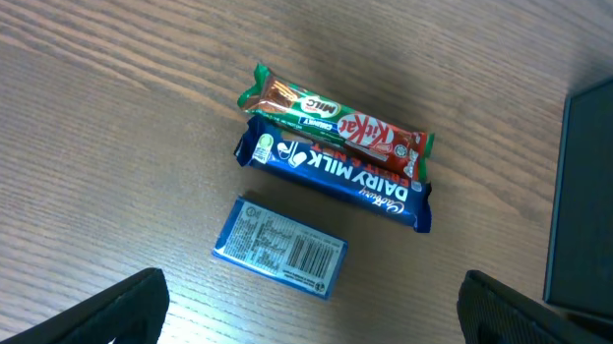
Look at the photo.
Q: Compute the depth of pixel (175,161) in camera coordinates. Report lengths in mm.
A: 220 mm.
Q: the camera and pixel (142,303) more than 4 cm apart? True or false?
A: True.
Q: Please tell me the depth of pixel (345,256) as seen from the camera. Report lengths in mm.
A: 223 mm.
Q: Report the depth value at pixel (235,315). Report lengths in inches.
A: 8.1 in.
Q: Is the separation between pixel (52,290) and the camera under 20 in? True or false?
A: True.
